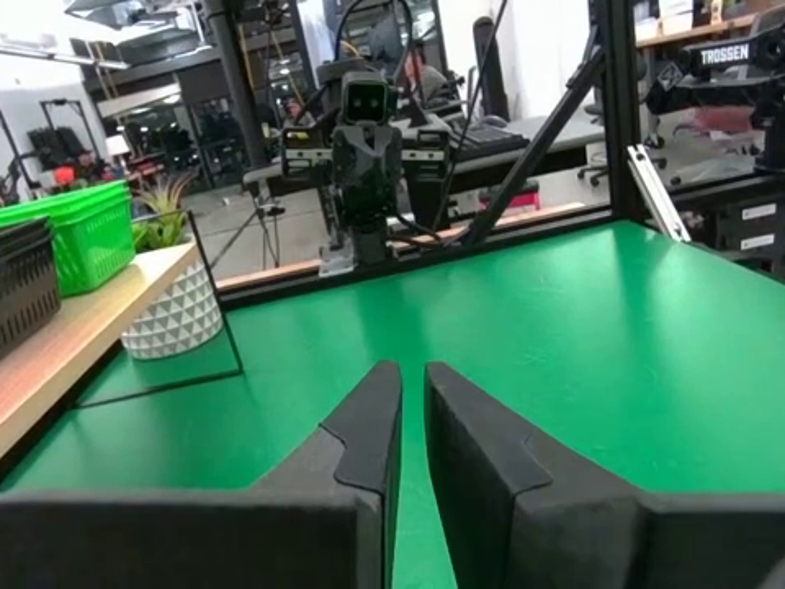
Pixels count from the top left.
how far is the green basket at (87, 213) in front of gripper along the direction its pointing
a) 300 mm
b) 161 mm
a
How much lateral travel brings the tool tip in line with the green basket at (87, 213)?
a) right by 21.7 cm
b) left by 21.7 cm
b
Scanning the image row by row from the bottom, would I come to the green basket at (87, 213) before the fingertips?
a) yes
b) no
b
